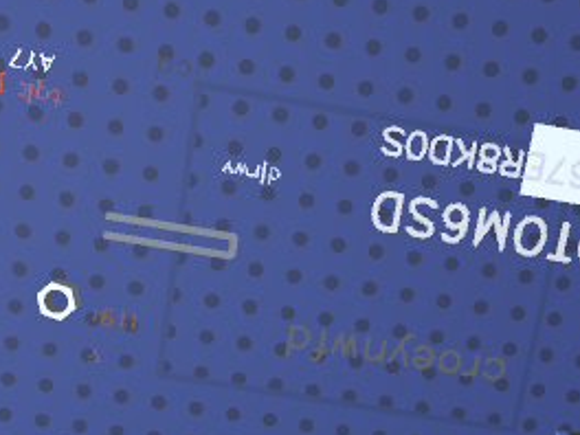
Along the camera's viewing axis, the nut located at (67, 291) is 276 millimetres out.
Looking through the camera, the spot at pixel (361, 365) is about 282 millimetres away.
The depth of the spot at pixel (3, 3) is 272 millimetres.
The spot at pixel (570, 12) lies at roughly 265 millimetres from the camera.
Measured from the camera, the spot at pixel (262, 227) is 278 millimetres away.
